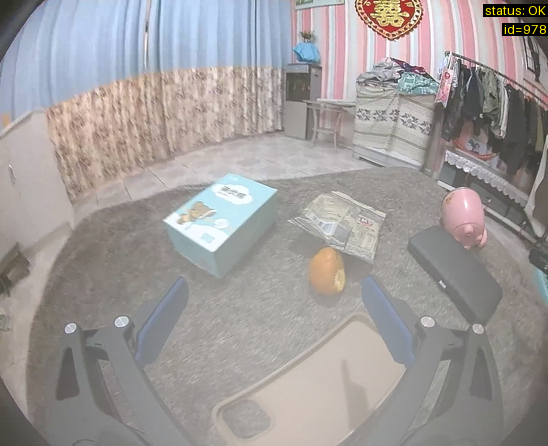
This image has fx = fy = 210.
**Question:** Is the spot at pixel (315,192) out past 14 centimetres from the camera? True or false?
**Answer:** True

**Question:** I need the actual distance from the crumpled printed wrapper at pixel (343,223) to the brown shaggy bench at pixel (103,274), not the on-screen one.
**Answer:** 28.7 centimetres

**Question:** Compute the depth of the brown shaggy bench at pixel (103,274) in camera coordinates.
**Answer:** 18.1 centimetres

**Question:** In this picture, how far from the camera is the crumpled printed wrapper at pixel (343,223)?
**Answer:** 22.9 centimetres

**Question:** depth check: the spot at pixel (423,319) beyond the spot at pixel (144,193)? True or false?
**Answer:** False

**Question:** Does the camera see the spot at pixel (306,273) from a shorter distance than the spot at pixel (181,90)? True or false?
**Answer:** True

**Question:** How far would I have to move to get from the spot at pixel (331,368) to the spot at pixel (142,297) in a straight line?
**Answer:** 18.3 centimetres

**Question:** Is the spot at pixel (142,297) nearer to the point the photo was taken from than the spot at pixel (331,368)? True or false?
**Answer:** False

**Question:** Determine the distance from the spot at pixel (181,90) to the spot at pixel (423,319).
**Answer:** 238.0 centimetres

